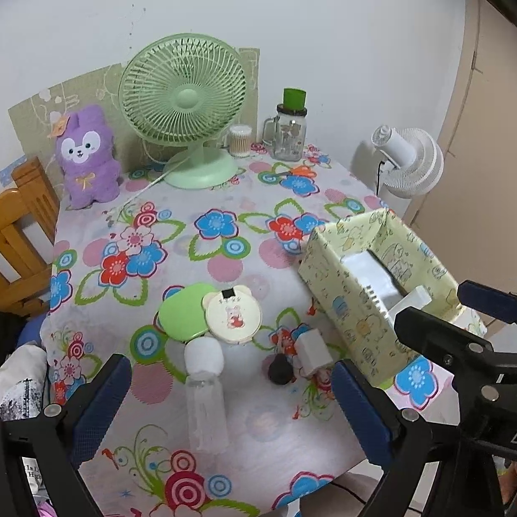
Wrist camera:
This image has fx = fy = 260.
Operator: width of the white cap located at (204, 354)?
Robot: 4.7 centimetres
